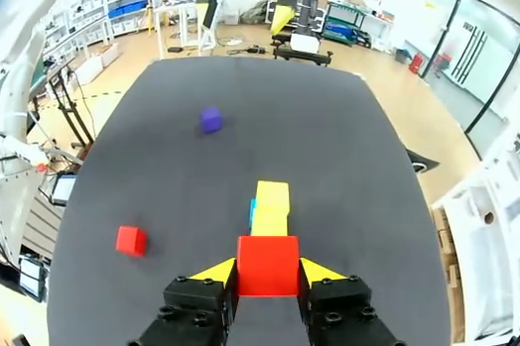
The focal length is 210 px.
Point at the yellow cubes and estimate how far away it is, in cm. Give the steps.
Pixel: (270, 208)
Opposite edges: (254, 207), (288, 209)
Apparent span = √((288 - 254)² + (209 - 207)²) = 34 px
Actual span ≈ 3.2 cm
Depth = focal length × actual span / apparent span = 210 × 3.2 / 34 = 19.8 cm
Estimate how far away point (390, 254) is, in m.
0.28
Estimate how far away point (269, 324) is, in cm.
20.8
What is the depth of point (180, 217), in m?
0.26
